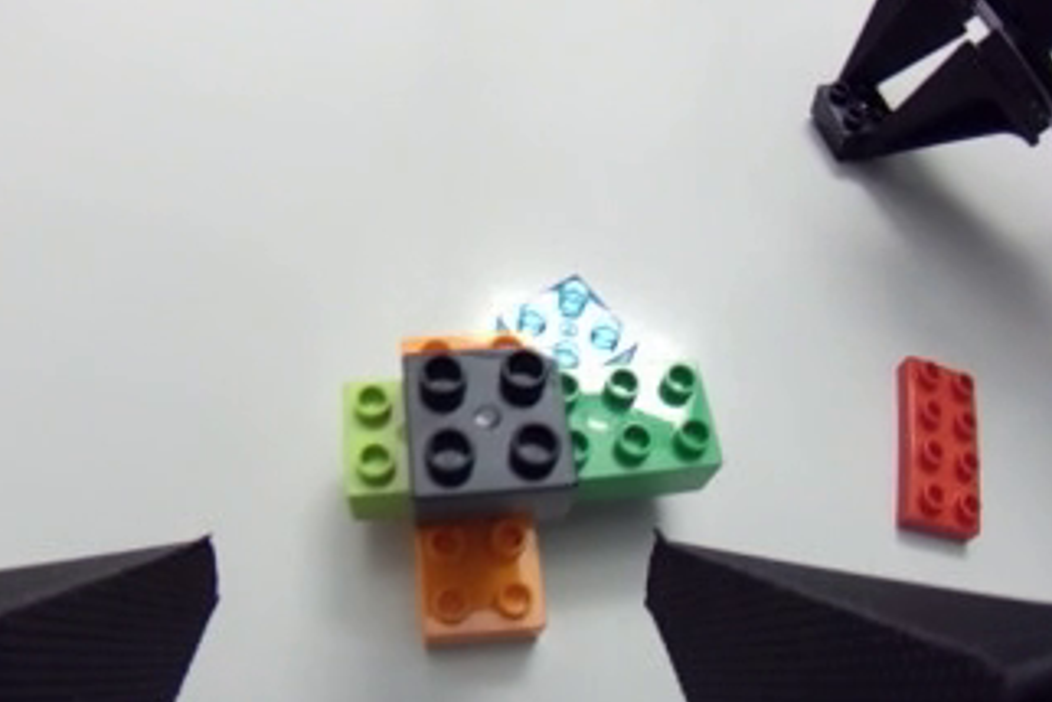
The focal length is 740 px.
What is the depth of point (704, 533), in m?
0.206
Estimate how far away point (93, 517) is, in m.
0.210
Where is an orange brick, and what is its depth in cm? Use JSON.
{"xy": [478, 556], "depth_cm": 18.5}
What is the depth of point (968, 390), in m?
0.213
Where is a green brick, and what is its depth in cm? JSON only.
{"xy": [377, 452], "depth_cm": 18.2}
